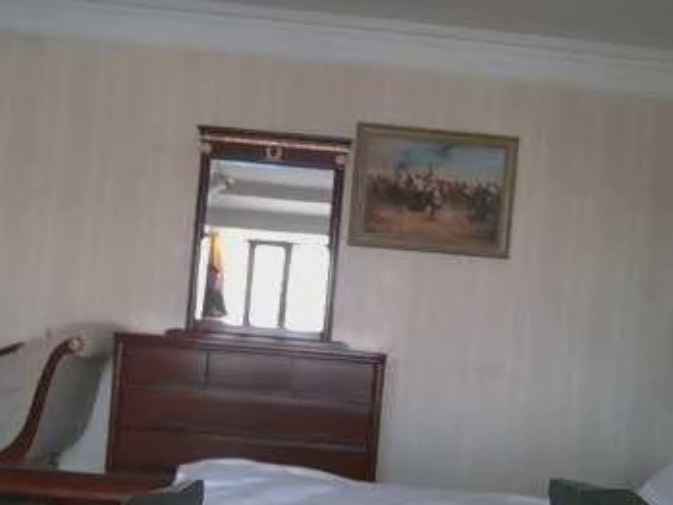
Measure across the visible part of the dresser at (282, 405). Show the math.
True size: about 113.9 cm
Edges: (112, 401), (380, 408)
Size in the image = sqrt((380 - 112)^2 + (408 - 401)^2) = 268 px
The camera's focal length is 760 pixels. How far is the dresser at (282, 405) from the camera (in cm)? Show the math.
Distance from the camera = focal length * true size / size in the image = 760 * 113.9 / 268 = 323.0 cm
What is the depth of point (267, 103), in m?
3.71
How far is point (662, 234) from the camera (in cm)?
379.7
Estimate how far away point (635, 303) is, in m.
3.79
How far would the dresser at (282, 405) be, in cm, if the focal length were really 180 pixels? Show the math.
Distance from the camera = focal length * true size / size in the image = 180 * 113.9 / 268 = 76.5 cm
